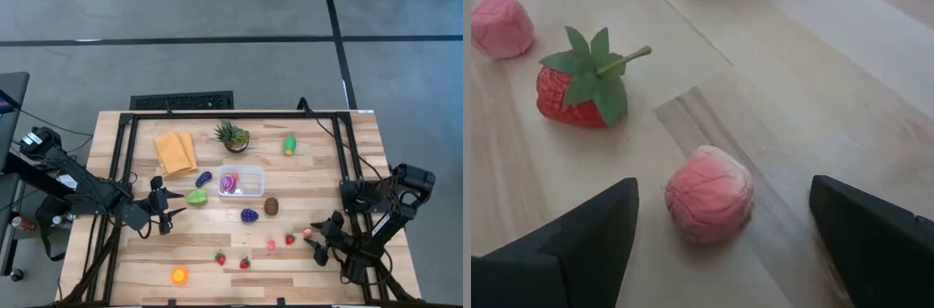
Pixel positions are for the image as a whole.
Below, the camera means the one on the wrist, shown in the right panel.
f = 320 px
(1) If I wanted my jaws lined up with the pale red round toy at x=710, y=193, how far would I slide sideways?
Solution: 0.6 centimeters to the left
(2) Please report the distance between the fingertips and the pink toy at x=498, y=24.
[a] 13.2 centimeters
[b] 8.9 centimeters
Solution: a
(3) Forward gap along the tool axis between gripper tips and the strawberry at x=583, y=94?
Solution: 2.1 centimeters
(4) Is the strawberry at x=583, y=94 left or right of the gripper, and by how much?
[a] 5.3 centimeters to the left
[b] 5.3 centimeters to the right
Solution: a
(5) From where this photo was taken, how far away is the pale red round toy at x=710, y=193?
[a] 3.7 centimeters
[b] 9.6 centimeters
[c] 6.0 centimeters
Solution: b
